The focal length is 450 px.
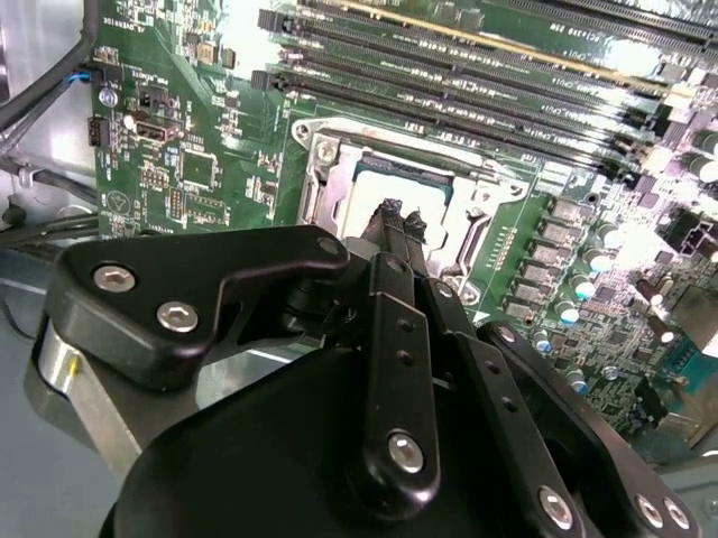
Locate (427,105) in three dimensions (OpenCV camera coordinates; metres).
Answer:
(0.028, -0.064, 0.176)

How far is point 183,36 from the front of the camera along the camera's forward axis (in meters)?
0.179

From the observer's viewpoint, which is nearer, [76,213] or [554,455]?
[554,455]

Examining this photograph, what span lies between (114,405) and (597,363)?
225 mm

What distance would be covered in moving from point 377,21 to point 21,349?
0.215 metres

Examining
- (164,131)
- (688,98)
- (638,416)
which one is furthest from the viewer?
(638,416)

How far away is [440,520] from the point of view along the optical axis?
0.207ft

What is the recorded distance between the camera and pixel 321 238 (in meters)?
0.113

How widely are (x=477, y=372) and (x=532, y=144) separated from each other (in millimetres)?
123

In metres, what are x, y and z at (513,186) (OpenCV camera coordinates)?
(0.066, -0.034, 0.188)

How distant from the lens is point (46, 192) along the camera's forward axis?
0.793 feet

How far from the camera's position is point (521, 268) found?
20.5cm

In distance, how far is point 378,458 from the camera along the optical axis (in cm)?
5.9

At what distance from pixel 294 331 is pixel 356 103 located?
10.9 centimetres

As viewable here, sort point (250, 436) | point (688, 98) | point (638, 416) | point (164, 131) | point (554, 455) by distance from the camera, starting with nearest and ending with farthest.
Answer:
point (250, 436) < point (554, 455) < point (688, 98) < point (164, 131) < point (638, 416)

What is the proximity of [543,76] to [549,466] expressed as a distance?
0.479 ft

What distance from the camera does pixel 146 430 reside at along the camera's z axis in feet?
0.210

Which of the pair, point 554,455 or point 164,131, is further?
point 164,131

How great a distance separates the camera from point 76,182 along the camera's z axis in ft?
0.777

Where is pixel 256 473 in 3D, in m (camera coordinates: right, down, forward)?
(-0.013, 0.027, 0.059)

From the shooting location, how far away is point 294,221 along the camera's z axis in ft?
0.689
